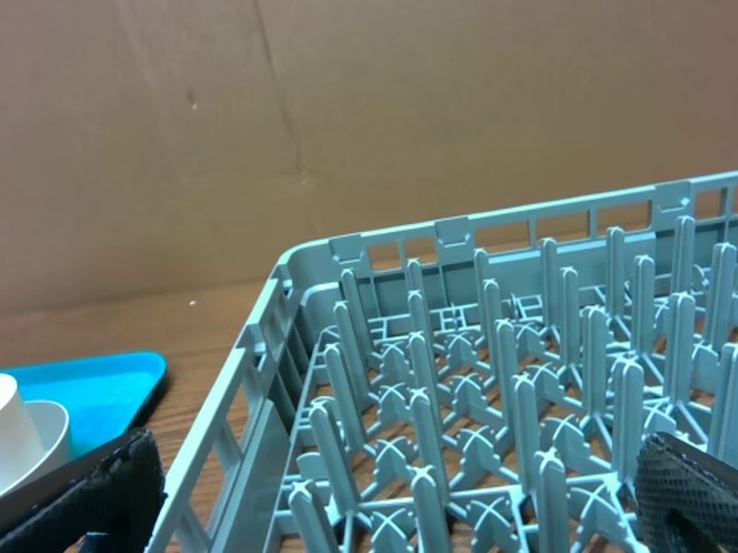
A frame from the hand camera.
Query: Quick one: depth of the point at (x=265, y=475)?
Result: 29.8 cm
Query: Which is closer to where the photo was taken from, the point at (x=417, y=158) or the point at (x=541, y=384)?
Result: the point at (x=541, y=384)
Query: From where this photo was taken, how far away is the point at (x=268, y=182)?
Result: 61.3 cm
Query: Estimate depth: the point at (x=328, y=134).
Result: 58.0 cm
Query: Guess how far the point at (x=491, y=453) is from the lens.
Result: 30.4 cm
Query: How far is the point at (x=74, y=103) from where the picture was taken?
Result: 59.2 cm
